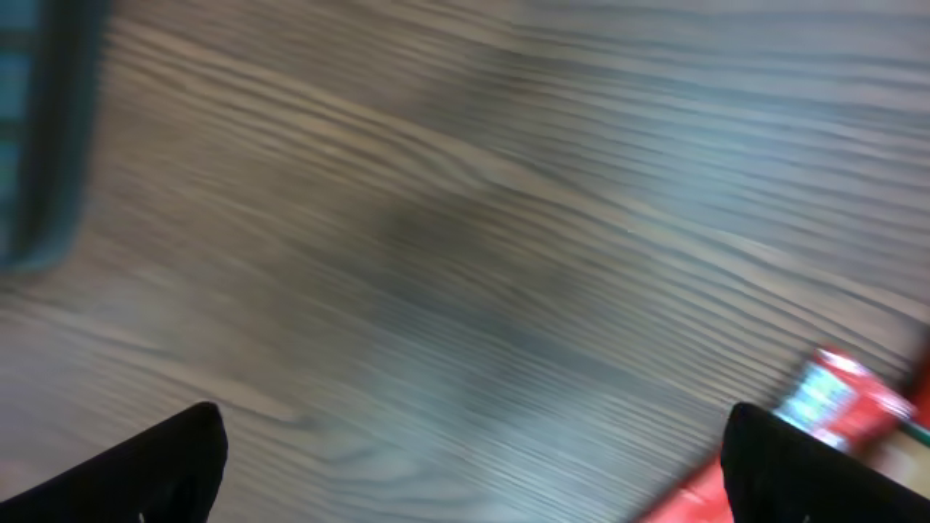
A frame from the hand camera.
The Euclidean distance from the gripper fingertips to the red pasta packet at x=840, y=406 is 0.19 meters.
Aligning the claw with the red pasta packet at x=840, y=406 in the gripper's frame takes 0.16 meters right and 0.07 meters down.
